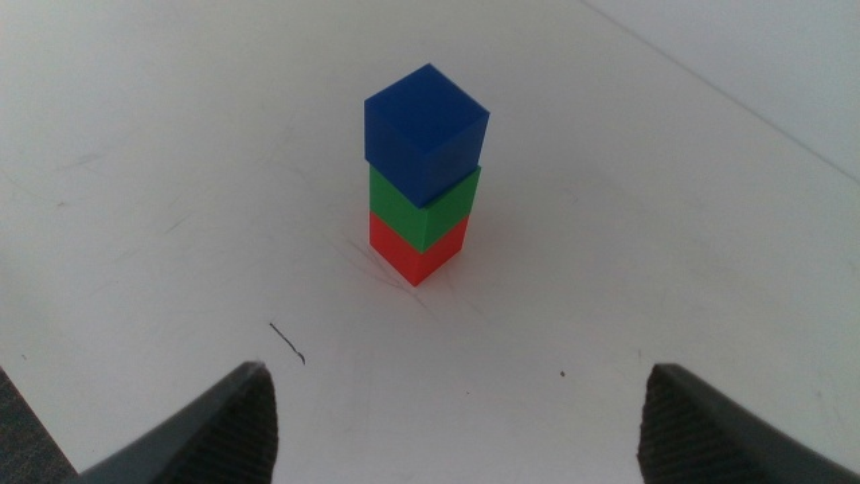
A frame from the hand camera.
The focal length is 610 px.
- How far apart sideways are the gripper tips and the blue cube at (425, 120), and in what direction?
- Left: 1.0 centimeters.
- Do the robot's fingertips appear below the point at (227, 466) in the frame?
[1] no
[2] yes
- [1] no
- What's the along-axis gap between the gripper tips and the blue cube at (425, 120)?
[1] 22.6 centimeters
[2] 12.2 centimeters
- [1] 22.6 centimeters
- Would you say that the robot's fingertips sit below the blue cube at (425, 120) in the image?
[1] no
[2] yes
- [2] yes
